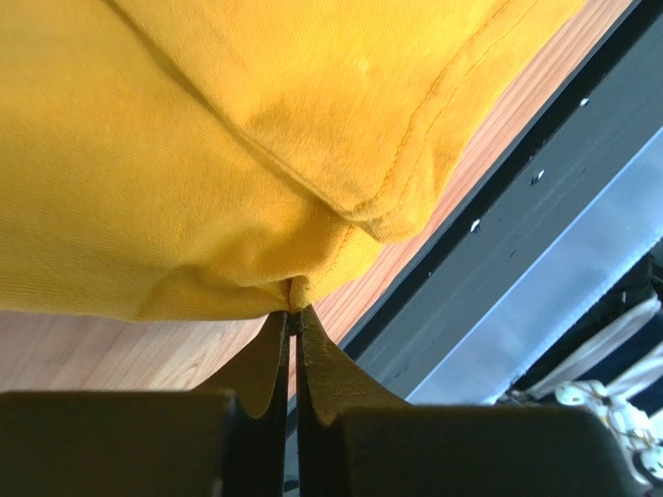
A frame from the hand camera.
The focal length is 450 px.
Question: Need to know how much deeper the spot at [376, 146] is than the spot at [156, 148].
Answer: 2.4 cm

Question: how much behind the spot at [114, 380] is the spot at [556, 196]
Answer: 13.2 cm

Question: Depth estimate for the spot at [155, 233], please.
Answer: 9.6 cm

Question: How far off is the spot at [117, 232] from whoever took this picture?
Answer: 9.1 cm

